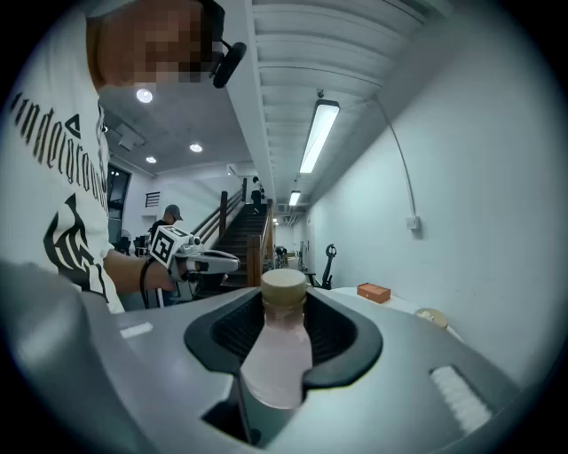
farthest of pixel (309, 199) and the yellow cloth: not in the image
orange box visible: 1
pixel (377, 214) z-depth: 1.17 m
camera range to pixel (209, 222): 2.96 m
